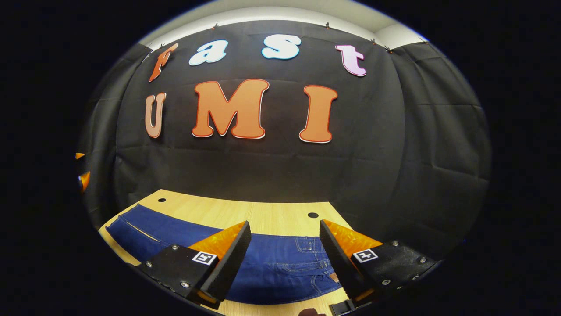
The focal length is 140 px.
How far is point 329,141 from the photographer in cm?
64.5

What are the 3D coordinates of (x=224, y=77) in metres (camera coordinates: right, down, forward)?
(-0.265, -0.444, 0.505)

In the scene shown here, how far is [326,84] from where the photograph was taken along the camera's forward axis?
0.57 m

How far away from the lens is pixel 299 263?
0.30 m

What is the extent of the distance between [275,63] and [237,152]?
1.725 ft

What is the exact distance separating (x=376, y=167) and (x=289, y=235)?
595 mm

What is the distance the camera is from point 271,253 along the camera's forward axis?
1.127 feet

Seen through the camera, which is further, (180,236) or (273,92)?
(273,92)

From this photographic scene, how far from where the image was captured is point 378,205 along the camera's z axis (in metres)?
0.67

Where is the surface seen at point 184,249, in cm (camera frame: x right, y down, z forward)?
(-6.9, 7.2, 6.2)

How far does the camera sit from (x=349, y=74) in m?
0.55

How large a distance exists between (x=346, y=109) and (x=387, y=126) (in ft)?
0.87

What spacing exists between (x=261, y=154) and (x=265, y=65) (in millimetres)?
491

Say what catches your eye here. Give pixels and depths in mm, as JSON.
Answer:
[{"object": "table", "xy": [263, 213], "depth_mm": 612}, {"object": "jeans", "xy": [280, 263], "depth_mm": 299}]

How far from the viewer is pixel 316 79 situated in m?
0.56

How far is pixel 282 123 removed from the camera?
603mm

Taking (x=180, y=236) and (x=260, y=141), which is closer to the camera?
(x=180, y=236)

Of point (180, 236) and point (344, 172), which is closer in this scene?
point (180, 236)
